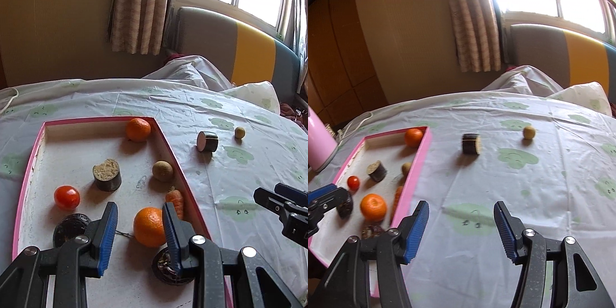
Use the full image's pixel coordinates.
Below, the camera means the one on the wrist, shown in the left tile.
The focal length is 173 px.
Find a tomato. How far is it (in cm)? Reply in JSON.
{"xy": [67, 197], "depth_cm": 16.9}
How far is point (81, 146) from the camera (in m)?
0.257
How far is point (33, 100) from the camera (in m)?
0.343
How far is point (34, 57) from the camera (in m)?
1.036
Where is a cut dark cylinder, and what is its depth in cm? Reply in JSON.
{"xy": [107, 175], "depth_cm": 19.6}
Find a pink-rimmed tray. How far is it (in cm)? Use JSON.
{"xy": [29, 167], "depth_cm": 18.2}
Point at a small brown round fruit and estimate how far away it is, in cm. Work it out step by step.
Location: (163, 171)
Opposite edges: (152, 171), (173, 171)
Apparent size = 173 - 152 = 21 px
Real size: about 2.8 cm
Distance = focal length * real size / apparent size = 173 * 2.8 / 21 = 23.1 cm
